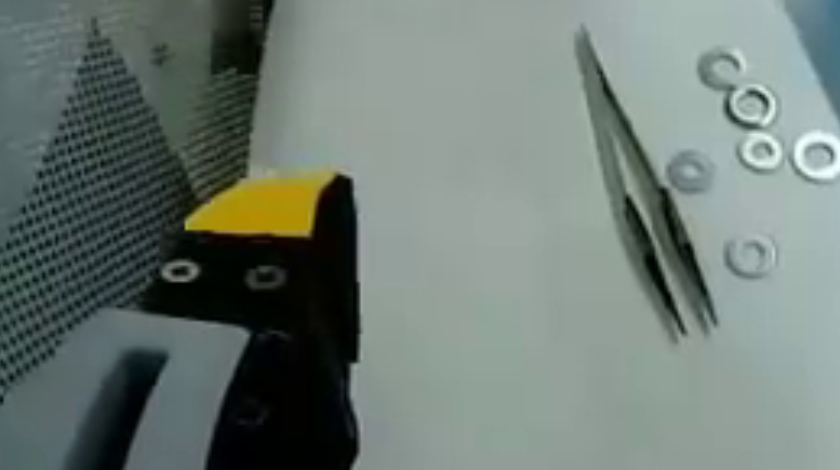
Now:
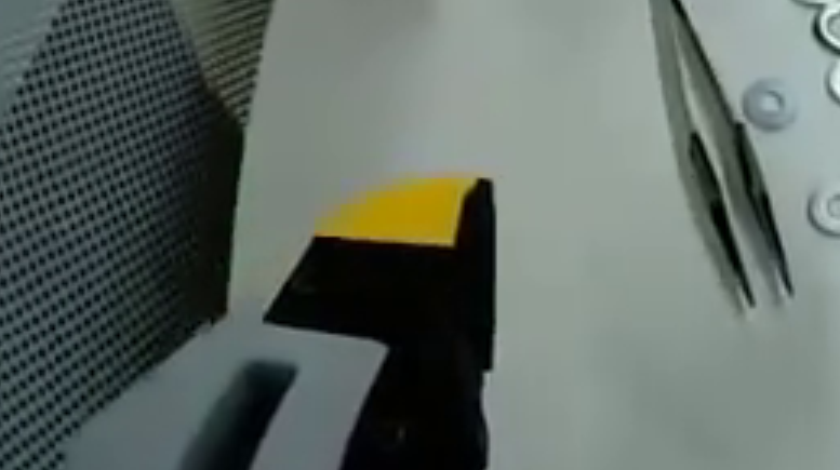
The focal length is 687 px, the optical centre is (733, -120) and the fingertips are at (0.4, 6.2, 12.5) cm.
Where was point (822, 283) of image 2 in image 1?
[741, 316]
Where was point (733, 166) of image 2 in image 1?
[661, 223]
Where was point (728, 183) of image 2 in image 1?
[658, 237]
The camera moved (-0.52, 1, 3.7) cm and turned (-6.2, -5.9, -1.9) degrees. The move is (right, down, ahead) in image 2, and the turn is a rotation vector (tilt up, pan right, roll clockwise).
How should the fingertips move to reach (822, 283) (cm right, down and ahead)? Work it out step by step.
In image 1: (741, 316)
Lens distortion: too large to triangulate
Depth by eye ≈ 14.6 cm
Right of the camera ≈ 2.2 cm
Down from the camera ≈ 9.9 cm
Offset = (right, down, depth) - fingertips = (2.2, 9.9, 14.6) - (0.4, 6.2, 12.5) = (1.8, 3.7, 2.1) cm
If I closed now, would that point be between the fingertips? no
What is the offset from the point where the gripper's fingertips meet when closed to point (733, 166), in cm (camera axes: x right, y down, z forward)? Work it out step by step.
In image 1: (661, 223)
Lens distortion: too large to triangulate
Depth by eye ≈ 16.9 cm
Right of the camera ≈ 0.0 cm
Down from the camera ≈ 7.5 cm
Offset = (right, down, depth) - fingertips = (0.0, 7.5, 16.9) - (0.4, 6.2, 12.5) = (-0.4, 1.3, 4.4) cm
If I closed now, would that point be between the fingertips? no
